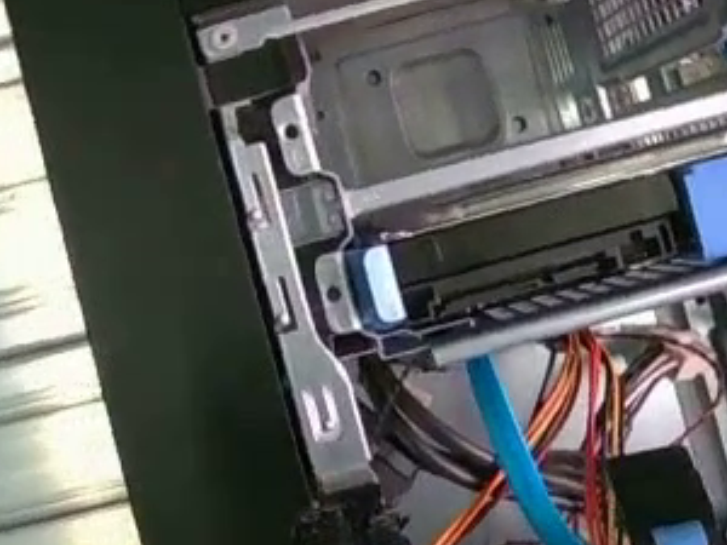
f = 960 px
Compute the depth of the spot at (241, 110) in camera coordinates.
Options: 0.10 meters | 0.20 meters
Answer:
0.20 meters
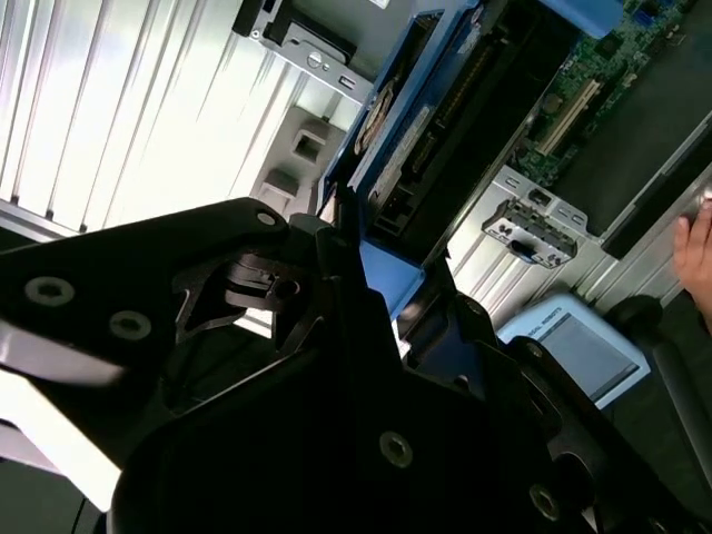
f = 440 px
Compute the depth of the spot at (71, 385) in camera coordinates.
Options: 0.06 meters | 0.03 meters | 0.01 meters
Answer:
0.06 meters
